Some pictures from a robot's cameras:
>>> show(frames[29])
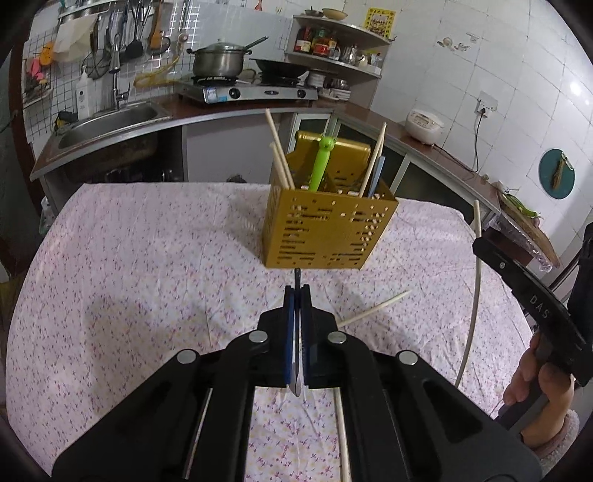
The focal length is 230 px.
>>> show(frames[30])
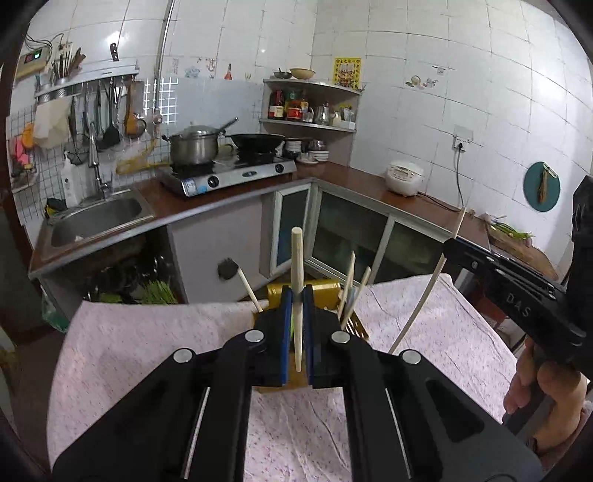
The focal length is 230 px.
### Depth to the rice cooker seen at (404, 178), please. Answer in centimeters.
121.6

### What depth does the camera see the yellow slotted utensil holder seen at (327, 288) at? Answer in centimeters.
32.1

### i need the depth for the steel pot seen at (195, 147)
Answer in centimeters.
90.4

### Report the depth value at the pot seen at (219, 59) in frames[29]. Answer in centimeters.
74.3

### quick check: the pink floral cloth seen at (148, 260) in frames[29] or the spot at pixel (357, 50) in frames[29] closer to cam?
pink floral cloth seen at (148, 260) in frames[29]

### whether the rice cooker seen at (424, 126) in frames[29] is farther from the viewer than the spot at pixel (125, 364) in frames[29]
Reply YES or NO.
YES

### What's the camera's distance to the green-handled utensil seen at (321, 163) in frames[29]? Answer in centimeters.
27.4

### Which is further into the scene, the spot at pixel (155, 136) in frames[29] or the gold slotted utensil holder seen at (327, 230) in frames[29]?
spot at pixel (155, 136) in frames[29]

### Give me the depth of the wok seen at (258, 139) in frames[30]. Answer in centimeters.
117.0

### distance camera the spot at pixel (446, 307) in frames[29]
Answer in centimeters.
32.4

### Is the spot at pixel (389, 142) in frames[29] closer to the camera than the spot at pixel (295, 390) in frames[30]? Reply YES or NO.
NO

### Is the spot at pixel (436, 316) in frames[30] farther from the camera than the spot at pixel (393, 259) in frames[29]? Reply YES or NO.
YES

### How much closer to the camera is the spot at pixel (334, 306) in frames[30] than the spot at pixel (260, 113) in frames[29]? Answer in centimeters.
65.2

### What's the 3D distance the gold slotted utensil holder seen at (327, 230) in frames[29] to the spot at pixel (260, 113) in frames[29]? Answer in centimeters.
94.8

